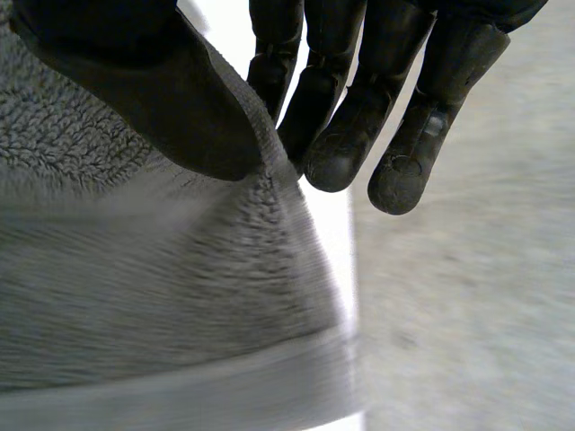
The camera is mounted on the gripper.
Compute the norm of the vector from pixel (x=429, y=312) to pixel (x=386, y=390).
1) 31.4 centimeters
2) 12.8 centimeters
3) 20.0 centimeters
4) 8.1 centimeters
2

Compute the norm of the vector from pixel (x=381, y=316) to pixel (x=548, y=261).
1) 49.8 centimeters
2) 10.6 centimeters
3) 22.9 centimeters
3

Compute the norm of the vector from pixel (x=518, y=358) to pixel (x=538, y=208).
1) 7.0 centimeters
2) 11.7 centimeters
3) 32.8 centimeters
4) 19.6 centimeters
4

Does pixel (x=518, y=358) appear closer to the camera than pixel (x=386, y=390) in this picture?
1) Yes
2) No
1

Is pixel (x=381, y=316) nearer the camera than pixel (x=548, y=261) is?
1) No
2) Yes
1

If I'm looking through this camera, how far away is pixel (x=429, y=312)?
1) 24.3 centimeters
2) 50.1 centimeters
2

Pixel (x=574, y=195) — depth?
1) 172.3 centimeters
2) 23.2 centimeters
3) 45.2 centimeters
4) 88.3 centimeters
3

